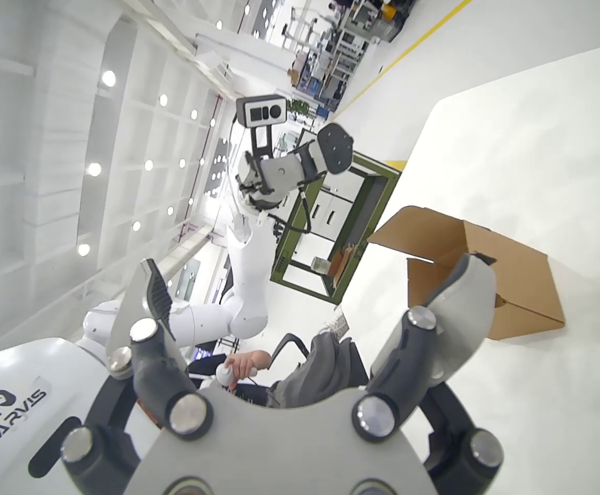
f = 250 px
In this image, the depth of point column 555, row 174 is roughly 26.4 centimeters.
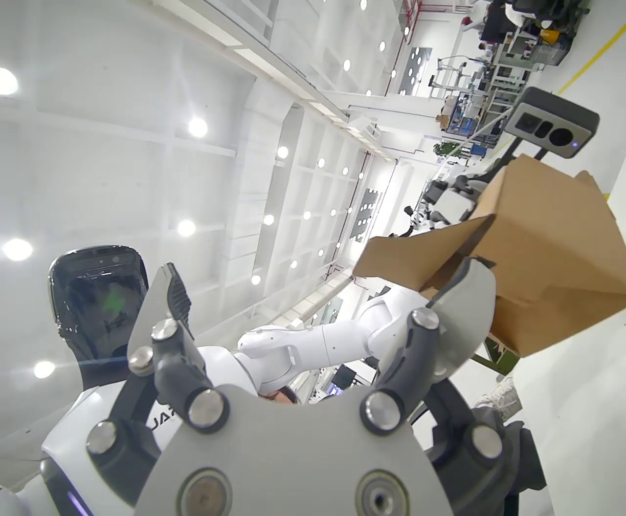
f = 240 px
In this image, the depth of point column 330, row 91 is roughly 393.4 centimeters.
